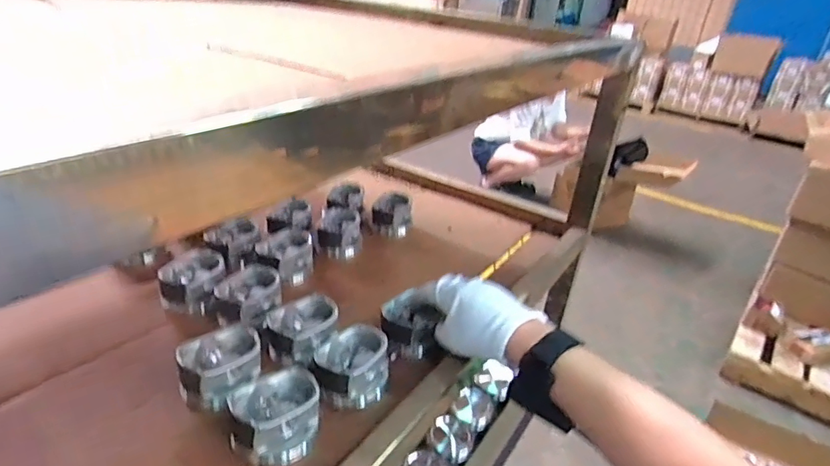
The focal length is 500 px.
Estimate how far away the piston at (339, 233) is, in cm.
77.0
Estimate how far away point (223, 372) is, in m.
0.479
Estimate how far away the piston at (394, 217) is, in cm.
84.0
